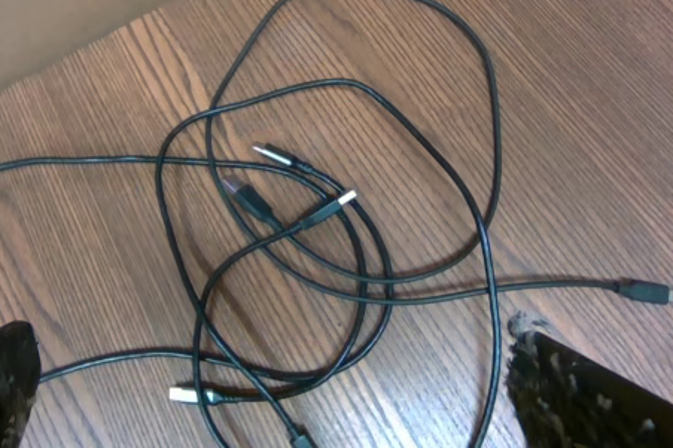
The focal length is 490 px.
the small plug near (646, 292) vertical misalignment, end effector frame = 12 cm down.
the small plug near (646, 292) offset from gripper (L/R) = 23 cm right.
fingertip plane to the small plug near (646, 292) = 17 cm.
